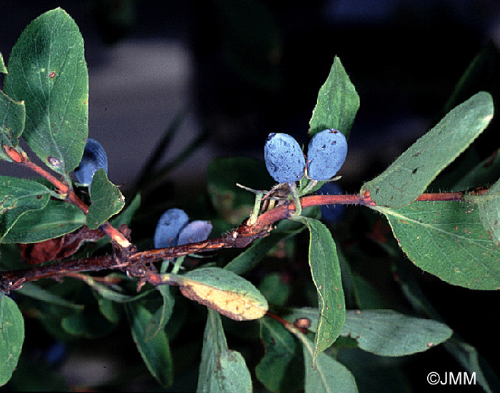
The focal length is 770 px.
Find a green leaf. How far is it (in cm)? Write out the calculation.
Pixel: (51, 89)
Opposite edges: (44, 13), (61, 173)
Apparent span = √((61 - 44)² + (173 - 13)²) = 161 px
Actual span ≈ 3.4 cm
Depth = focal length · actual span / apparent span = 770 · 3.4 / 161 = 16.3 cm
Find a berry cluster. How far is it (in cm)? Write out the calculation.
Pixel: (295, 160)
Opposite edges: (265, 160), (346, 152)
Apparent span = √((346 - 265)² + (160 - 152)²) = 81 px
Actual span ≈ 1.7 cm
Depth = focal length · actual span / apparent span = 770 · 1.7 / 81 = 16.2 cm
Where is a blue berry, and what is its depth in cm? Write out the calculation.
Pixel: (283, 157)
Opposite edges: (273, 133), (293, 181)
Apparent span = √((293 - 273)² + (181 - 133)²) = 52 px
Actual span ≈ 1.1 cm
Depth = focal length · actual span / apparent span = 770 · 1.1 / 52 = 16.3 cm
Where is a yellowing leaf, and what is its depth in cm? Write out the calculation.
Pixel: (224, 293)
Opposite edges: (182, 277), (266, 309)
Apparent span = √((266 - 182)² + (309 - 277)²) = 90 px
Actual span ≈ 2.1 cm
Depth = focal length · actual span / apparent span = 770 · 2.1 / 90 = 18.0 cm
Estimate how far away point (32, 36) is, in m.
0.16
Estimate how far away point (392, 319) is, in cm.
20.2
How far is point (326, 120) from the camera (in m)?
0.17
